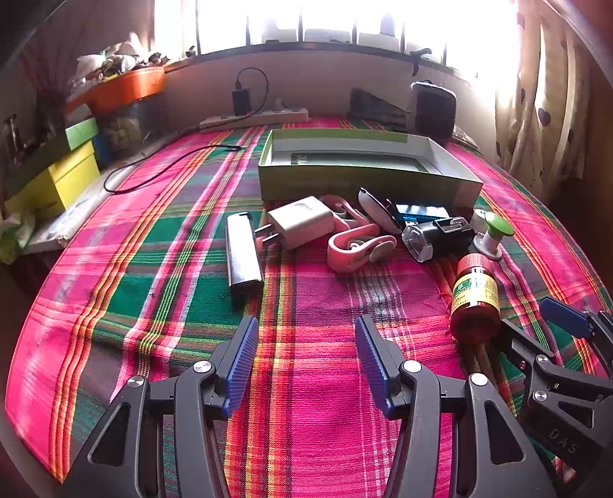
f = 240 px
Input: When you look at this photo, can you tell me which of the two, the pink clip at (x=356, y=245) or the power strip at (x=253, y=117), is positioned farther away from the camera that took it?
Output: The power strip.
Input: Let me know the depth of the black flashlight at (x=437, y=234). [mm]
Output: Around 155 millimetres.
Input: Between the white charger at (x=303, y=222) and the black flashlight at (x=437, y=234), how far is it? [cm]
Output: Around 9.9 centimetres.
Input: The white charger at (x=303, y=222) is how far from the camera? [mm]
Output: Around 164 millimetres.
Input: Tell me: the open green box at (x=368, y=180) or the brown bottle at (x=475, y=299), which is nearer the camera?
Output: The brown bottle.
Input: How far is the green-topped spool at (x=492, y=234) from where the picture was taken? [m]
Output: Around 0.159 metres.
